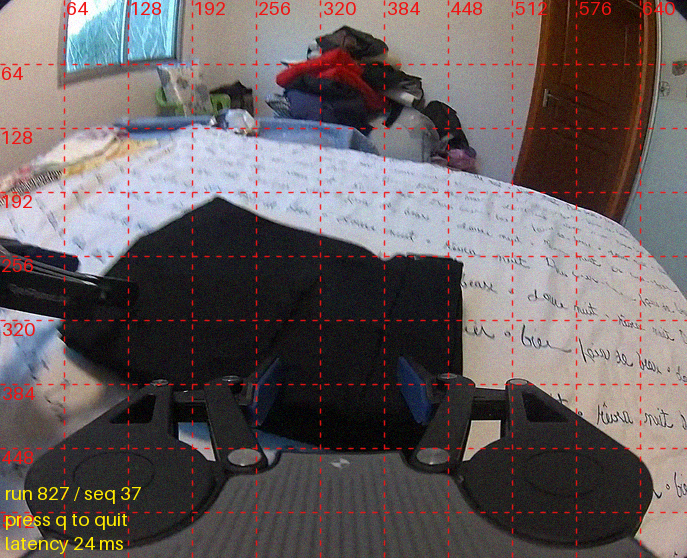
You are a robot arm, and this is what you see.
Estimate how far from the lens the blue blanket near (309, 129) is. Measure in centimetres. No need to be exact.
97

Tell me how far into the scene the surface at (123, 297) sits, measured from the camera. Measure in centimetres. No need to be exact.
17

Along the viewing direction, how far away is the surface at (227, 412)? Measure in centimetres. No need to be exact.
7

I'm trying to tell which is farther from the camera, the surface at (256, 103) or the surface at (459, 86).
surface at (256, 103)

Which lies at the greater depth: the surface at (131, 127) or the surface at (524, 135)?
surface at (524, 135)

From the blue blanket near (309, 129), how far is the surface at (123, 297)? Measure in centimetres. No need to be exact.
96

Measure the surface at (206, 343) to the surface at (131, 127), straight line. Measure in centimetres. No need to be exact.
159

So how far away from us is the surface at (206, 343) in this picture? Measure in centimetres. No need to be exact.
17

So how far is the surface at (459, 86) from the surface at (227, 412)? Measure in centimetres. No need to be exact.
242

